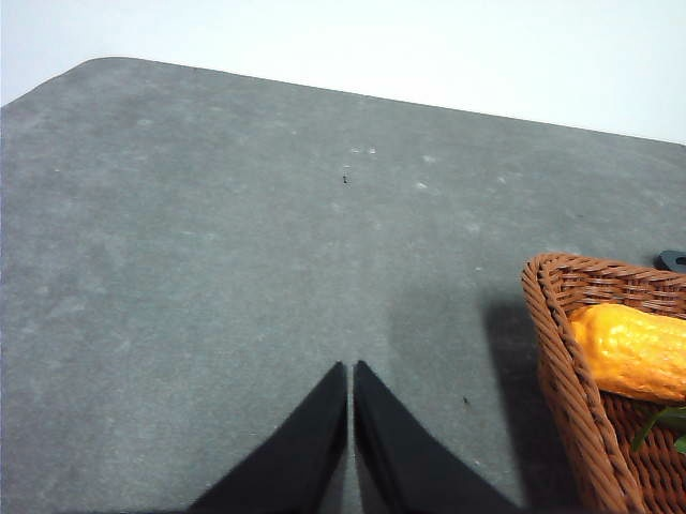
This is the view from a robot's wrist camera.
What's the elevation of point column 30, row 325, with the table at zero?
0.0 in
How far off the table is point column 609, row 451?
2.6 in
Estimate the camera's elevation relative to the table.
8.3 in
